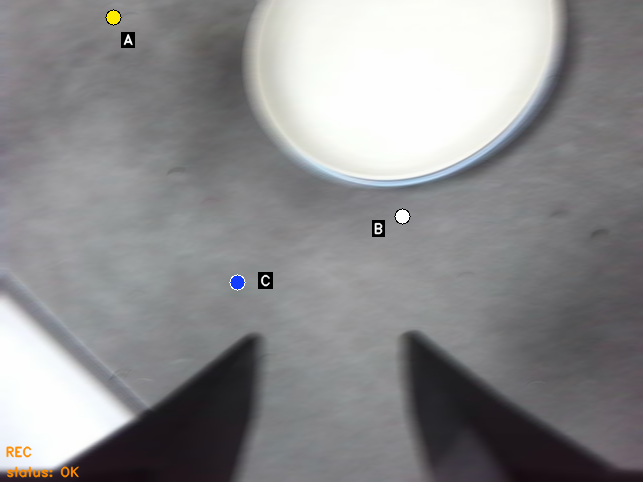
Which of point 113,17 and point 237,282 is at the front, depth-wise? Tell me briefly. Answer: Point 237,282.
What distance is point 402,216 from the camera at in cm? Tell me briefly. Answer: Looks like 29.8 cm.
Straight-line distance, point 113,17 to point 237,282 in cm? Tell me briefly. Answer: About 29.8 cm.
